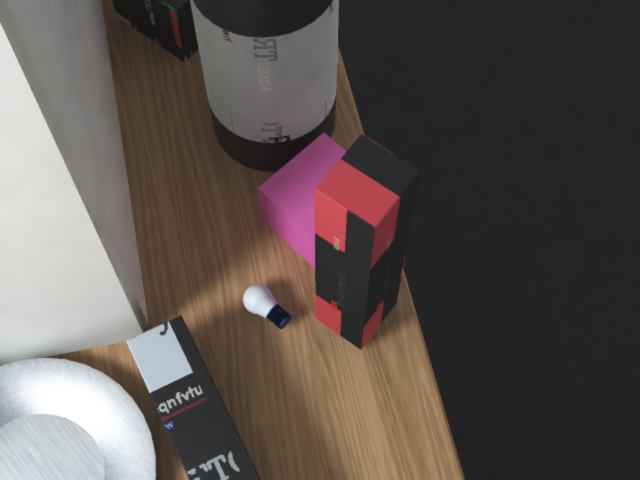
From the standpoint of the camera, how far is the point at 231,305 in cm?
66.6

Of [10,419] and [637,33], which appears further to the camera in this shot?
[637,33]

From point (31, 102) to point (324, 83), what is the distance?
0.269m

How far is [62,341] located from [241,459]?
0.467 feet

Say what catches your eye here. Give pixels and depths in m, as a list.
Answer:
- box (362, 238): 0.509 m

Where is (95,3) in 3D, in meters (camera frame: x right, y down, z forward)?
(-0.158, -0.166, 0.715)

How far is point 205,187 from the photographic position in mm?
703

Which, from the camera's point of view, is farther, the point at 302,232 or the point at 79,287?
the point at 302,232

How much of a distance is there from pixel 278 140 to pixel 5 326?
209mm

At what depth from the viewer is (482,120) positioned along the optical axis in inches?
57.41

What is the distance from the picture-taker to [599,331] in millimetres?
1322

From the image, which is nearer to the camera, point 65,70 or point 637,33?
point 65,70

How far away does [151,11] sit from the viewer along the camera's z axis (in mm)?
716

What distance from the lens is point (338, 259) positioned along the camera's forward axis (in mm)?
553

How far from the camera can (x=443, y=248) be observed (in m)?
1.372

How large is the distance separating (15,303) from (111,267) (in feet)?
0.206

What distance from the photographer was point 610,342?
1.316 m

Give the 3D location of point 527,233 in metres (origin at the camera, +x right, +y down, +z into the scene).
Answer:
(0.282, -0.009, 1.382)
